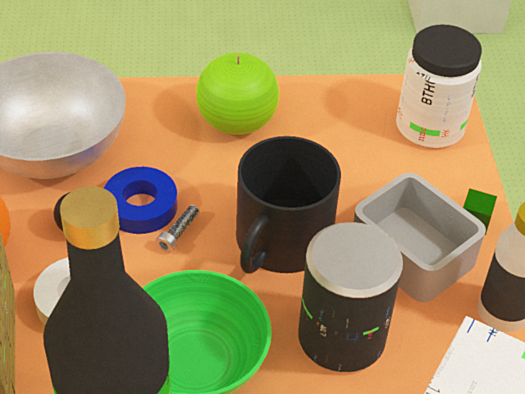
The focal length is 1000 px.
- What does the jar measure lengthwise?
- 120mm
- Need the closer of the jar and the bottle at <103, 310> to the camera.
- the bottle
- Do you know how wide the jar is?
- 69mm
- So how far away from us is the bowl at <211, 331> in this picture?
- 839mm
